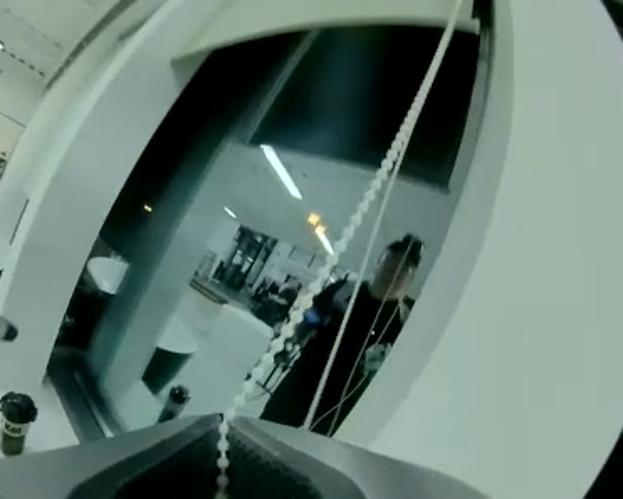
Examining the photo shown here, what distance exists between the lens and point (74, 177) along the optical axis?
45.3 cm

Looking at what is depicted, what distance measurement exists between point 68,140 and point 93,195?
0.162 metres

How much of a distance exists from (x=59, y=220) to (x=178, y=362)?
3.757ft

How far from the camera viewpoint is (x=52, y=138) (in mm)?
1091

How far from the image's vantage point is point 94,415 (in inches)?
18.98

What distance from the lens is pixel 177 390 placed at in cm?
71.5

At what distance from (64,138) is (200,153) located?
48.7 centimetres

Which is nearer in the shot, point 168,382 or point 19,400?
point 19,400

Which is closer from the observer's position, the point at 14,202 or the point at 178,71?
the point at 178,71

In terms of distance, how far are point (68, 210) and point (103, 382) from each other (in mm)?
667

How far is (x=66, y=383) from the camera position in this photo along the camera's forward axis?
1.689ft

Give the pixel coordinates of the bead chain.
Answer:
(353,231)

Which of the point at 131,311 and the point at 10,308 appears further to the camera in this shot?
the point at 131,311

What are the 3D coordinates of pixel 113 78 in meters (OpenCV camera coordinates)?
(-0.456, -0.471, 0.470)

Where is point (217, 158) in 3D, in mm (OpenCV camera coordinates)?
(-318, -335, 858)

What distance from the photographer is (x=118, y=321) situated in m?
0.725

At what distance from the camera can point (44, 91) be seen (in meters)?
2.595

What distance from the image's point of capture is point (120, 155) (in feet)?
1.798
